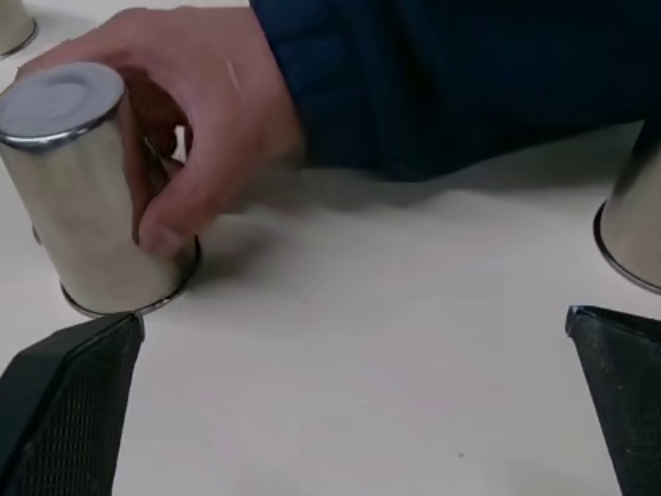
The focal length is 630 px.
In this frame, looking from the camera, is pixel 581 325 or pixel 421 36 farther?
pixel 421 36

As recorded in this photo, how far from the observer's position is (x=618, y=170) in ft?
0.900

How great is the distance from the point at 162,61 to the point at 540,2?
4.95 inches

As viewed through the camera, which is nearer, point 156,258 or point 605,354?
point 605,354

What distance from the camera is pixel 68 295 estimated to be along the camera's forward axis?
9.60 inches

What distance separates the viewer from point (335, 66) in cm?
21.9

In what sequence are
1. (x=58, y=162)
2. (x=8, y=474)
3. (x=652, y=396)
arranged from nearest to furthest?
1. (x=8, y=474)
2. (x=652, y=396)
3. (x=58, y=162)

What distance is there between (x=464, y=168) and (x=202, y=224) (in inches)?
4.67

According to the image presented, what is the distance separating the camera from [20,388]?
6.8 centimetres

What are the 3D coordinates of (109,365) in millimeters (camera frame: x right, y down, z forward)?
(-31, 16, 86)

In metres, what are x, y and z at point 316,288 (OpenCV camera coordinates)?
(-0.006, 0.016, 0.240)

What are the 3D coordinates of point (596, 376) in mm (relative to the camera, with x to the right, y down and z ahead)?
(40, 20, 97)

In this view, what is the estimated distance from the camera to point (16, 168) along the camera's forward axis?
0.199 metres

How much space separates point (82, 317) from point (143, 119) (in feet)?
0.261

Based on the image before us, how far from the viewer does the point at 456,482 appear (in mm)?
170

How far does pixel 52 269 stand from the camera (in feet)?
0.827

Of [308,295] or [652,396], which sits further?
[308,295]

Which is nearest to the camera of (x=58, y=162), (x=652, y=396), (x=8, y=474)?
(x=8, y=474)

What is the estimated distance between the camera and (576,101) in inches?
9.17

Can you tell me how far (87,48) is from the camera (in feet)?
0.736

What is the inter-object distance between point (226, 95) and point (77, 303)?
0.101 metres

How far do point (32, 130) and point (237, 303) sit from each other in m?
0.093

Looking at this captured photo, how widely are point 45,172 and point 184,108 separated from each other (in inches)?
2.02
